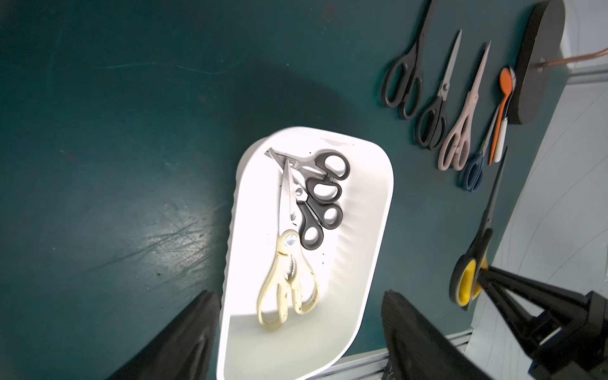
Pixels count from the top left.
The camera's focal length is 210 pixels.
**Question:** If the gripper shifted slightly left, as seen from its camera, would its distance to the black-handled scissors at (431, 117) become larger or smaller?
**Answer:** Larger

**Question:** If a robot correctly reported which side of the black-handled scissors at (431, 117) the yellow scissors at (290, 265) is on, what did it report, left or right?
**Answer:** Left

